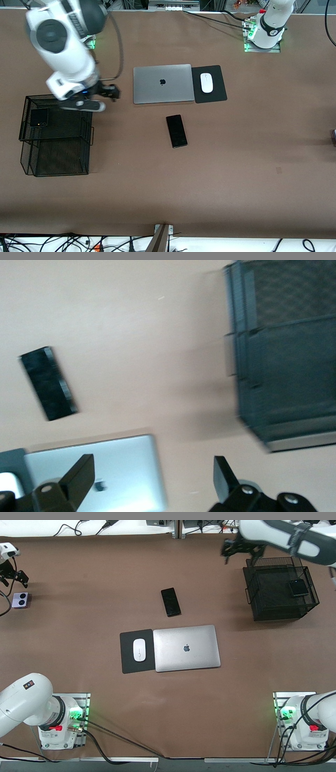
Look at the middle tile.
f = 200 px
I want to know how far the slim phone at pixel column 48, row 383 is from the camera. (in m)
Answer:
0.450 metres
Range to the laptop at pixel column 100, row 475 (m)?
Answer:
0.492 metres
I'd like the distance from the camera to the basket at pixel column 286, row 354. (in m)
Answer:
0.442 metres
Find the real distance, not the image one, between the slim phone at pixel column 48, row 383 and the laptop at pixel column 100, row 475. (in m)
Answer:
0.251 metres
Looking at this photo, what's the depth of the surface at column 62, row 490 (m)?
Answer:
0.112 metres
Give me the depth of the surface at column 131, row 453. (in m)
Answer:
0.481 metres
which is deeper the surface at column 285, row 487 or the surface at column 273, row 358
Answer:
the surface at column 285, row 487
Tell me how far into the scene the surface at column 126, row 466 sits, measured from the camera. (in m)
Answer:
0.488 metres
